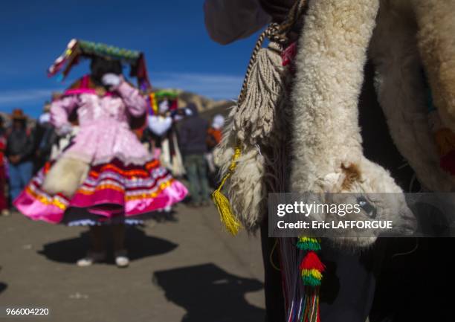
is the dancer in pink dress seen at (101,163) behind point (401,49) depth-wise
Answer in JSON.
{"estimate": true}
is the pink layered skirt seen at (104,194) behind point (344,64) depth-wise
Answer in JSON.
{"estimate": true}
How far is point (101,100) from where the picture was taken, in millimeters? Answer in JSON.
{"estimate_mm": 5022}
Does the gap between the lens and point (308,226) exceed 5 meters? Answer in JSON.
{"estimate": false}
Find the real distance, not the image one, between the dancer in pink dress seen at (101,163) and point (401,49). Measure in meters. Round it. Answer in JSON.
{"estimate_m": 2.80}
